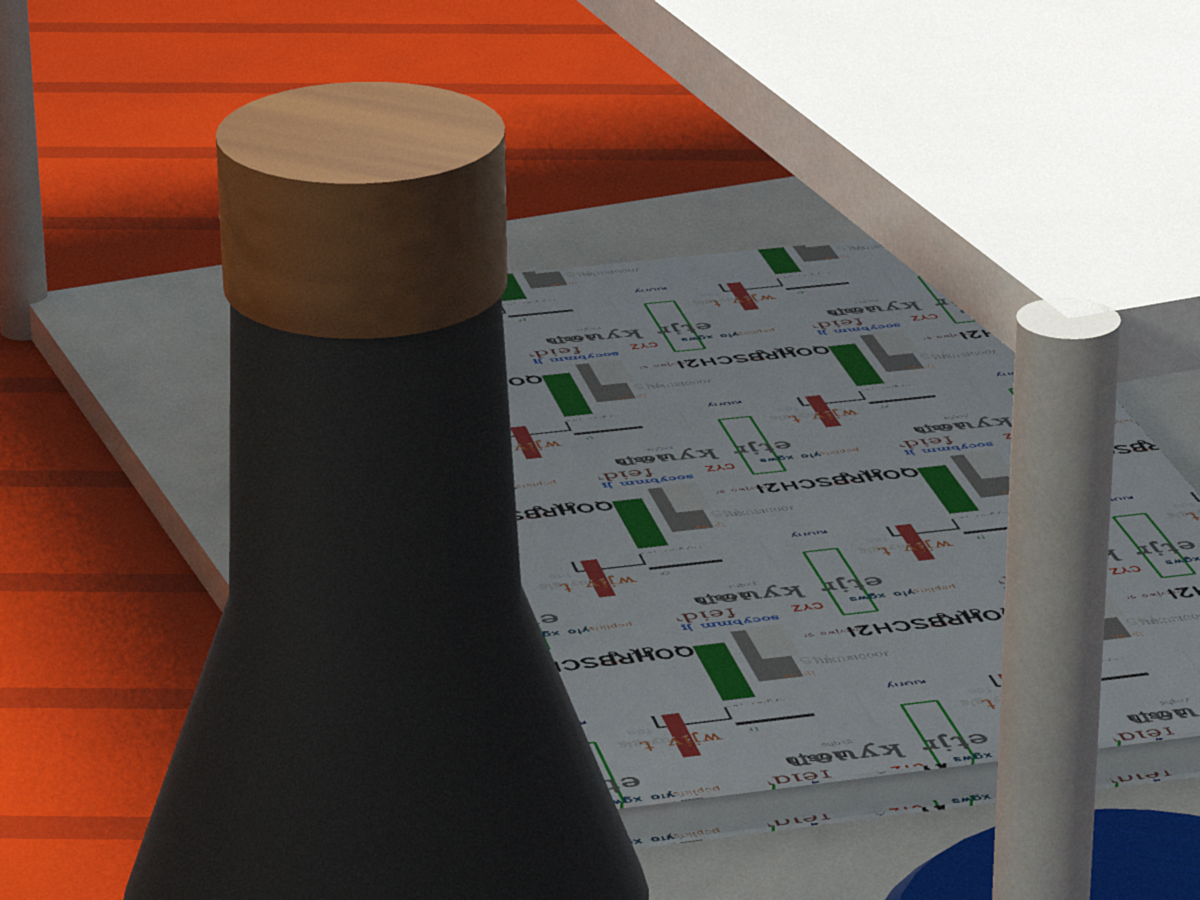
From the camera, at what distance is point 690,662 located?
30.05 inches

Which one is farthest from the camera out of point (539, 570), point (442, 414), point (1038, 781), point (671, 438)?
point (671, 438)

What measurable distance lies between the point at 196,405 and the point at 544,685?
18.18 inches

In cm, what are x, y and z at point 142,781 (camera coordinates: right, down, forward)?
(-8.6, 6.3, 76.3)

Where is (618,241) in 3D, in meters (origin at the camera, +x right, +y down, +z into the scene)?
(0.004, -0.051, 0.980)

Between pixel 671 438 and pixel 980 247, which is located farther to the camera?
pixel 671 438

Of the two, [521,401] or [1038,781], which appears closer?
[1038,781]

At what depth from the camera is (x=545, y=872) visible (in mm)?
438

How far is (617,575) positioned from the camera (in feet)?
2.613

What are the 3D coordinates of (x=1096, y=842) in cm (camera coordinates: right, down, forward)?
(8.0, 6.3, 65.3)

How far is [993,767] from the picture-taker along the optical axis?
2.406ft

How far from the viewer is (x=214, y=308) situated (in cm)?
94.4

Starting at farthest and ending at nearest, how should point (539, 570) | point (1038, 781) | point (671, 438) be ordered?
point (671, 438), point (539, 570), point (1038, 781)

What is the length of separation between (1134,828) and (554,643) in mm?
151

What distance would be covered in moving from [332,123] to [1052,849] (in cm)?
12.3

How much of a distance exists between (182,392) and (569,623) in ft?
0.517

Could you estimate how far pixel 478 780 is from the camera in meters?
0.432

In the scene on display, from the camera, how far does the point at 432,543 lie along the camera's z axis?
1.393ft

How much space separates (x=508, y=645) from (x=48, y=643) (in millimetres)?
392

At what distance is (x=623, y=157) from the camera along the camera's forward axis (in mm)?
1060

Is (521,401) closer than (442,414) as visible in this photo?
No

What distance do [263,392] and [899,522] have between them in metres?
0.408

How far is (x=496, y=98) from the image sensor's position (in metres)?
1.101
